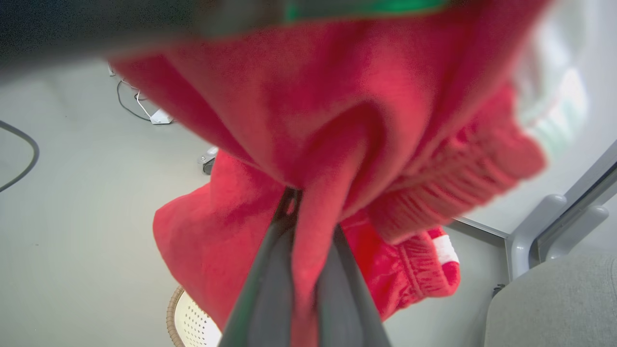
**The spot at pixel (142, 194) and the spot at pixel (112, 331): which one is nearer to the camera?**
Pretty sure it's the spot at pixel (112, 331).

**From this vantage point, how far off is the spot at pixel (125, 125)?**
It's 109.6 centimeters away.

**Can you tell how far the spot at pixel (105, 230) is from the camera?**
The spot at pixel (105, 230) sits about 66.3 centimeters away.

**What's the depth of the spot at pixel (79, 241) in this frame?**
63.3 centimeters, roughly.

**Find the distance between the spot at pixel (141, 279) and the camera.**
About 56.3 centimeters.

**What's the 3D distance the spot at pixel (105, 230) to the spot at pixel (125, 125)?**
Straight line: 64.5 centimeters.

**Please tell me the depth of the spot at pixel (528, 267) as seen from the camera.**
53.3 centimeters from the camera.

